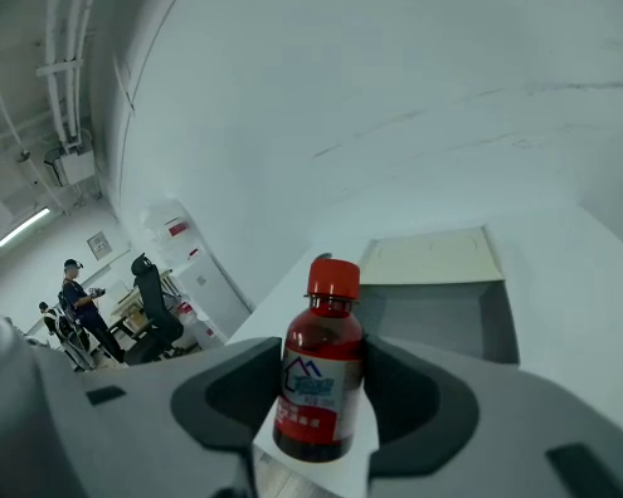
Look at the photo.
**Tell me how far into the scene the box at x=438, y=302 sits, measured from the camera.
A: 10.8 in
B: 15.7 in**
A

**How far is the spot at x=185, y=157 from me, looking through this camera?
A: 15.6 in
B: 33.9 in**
B

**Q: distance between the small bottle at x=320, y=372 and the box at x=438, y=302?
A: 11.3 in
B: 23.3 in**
A

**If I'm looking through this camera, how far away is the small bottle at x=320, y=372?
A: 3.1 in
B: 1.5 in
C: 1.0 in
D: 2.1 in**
A

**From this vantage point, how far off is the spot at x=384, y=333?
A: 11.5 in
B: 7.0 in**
A

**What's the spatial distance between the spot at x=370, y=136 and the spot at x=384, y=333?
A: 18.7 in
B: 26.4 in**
A

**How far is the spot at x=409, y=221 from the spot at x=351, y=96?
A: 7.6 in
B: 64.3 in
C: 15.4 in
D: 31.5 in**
C

